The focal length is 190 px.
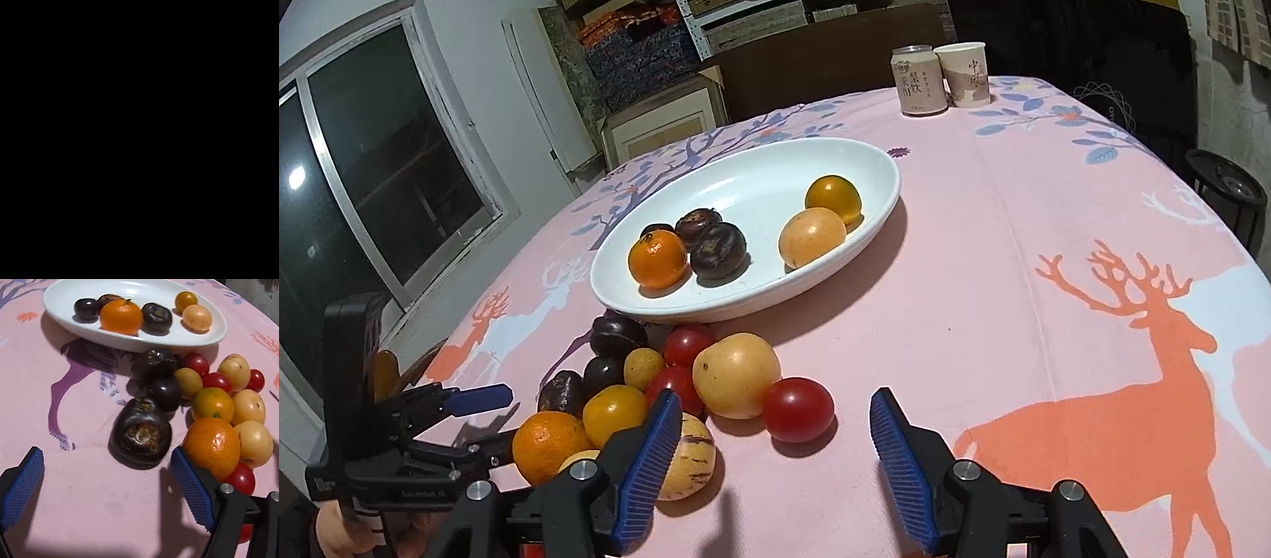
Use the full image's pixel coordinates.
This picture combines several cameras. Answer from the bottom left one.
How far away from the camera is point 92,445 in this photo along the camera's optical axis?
13.8cm

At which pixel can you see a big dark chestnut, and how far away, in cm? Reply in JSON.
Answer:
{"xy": [140, 433], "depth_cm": 12.0}

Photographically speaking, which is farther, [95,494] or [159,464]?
[159,464]

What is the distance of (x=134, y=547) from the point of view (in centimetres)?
10.4

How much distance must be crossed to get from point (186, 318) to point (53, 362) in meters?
0.180

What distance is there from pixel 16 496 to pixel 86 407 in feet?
0.316

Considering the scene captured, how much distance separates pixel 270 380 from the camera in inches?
9.11

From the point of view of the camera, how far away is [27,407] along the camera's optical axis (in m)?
0.141

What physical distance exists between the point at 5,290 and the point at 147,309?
314 mm

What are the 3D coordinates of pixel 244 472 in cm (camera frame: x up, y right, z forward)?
(-3.9, 7.6, 11.9)

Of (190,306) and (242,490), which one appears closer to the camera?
(242,490)

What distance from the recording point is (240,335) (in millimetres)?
286

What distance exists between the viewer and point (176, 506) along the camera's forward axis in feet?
0.408

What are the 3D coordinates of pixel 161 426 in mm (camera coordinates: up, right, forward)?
(-6, 15, 126)

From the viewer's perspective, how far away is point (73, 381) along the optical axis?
16.5 cm

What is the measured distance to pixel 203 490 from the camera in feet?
0.268

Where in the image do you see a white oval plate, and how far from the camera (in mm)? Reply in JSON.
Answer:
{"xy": [78, 287], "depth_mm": 245}

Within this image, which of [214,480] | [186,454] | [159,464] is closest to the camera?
[214,480]

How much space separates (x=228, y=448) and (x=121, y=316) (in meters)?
0.152
